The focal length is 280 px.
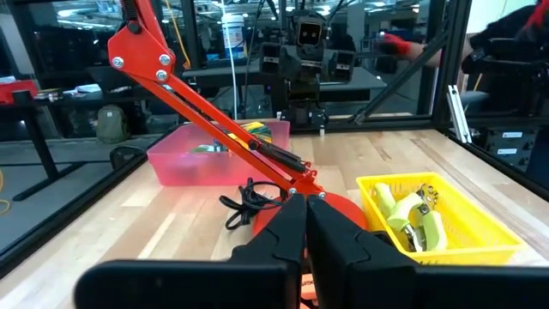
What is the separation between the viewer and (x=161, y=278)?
0.115 ft

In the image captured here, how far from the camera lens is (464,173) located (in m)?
0.510

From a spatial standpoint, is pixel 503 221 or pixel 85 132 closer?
pixel 503 221

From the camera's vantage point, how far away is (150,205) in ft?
1.582

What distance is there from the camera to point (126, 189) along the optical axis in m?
0.544

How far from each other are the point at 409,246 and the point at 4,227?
8.813 ft

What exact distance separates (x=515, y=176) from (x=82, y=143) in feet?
14.207

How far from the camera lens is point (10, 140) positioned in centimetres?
367.7

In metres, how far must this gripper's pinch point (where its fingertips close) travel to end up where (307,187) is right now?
0.220

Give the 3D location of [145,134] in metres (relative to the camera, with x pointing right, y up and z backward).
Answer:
(-1.601, 0.280, -3.362)

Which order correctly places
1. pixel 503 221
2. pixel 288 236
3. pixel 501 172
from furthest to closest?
pixel 501 172
pixel 503 221
pixel 288 236

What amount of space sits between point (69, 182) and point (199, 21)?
7.593ft

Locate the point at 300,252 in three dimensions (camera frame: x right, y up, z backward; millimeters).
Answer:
(5, -22, -63)

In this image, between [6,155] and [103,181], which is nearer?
[103,181]

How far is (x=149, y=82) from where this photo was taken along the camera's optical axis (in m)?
0.263

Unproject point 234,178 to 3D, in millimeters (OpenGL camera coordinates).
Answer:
(-80, -41, -525)

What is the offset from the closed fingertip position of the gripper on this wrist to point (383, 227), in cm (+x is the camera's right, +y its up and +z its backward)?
(11.1, -6.0, -20.3)

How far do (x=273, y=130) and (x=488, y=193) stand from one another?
422mm

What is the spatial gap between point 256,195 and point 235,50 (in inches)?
45.81

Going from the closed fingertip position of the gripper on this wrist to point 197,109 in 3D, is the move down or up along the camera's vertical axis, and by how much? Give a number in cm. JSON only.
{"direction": "up", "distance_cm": 7.1}

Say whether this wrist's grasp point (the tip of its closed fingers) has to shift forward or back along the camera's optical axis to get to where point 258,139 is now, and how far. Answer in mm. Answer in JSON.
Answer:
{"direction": "forward", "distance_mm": 202}

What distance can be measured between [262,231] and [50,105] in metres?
2.713

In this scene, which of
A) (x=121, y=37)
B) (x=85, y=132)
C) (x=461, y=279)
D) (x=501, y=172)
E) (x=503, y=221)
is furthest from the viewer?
(x=85, y=132)

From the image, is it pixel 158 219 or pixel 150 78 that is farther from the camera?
pixel 158 219

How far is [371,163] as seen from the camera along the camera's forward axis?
22.61 inches

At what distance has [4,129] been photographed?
3.523 meters

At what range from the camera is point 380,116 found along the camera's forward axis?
820 mm
